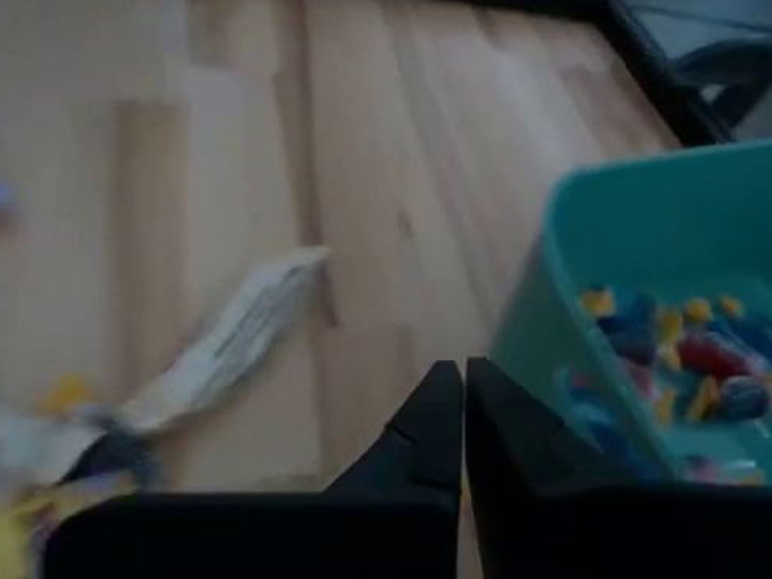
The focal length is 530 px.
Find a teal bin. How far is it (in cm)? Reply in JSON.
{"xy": [764, 222], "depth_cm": 23.9}
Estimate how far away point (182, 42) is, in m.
0.27
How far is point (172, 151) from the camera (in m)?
0.22
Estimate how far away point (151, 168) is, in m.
0.21
